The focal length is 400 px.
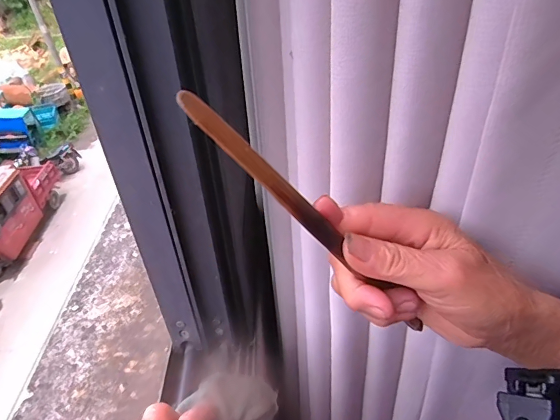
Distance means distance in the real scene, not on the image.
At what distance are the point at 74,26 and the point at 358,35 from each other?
0.138m

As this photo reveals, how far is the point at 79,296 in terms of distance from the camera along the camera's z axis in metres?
0.448

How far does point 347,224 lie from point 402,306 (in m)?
0.062

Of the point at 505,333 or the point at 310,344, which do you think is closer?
the point at 505,333

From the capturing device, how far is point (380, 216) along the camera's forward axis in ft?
0.705

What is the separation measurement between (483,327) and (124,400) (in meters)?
0.297

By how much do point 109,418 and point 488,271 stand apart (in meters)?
0.318

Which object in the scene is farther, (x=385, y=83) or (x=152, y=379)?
(x=152, y=379)

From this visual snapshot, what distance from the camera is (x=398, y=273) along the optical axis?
208 mm

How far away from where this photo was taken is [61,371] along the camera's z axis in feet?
1.240

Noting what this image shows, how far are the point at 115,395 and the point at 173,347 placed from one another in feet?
0.202

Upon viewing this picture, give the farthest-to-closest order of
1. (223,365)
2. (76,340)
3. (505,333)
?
(76,340), (223,365), (505,333)

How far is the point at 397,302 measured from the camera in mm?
229

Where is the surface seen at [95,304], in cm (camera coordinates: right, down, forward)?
(-20.0, 10.2, 43.7)

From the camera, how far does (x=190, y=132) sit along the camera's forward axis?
0.229 m

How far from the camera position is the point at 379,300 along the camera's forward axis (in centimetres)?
21.5

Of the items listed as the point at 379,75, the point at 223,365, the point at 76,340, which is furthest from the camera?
the point at 76,340

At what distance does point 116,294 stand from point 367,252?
334 mm

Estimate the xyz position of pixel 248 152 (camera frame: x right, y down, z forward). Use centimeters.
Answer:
(-1.3, -2.3, 16.2)

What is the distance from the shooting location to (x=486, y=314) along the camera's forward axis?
213mm

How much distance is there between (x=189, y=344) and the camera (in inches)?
14.60

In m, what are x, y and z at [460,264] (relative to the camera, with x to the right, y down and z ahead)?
(0.093, 0.028, 0.207)

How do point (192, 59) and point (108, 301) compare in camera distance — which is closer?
point (192, 59)
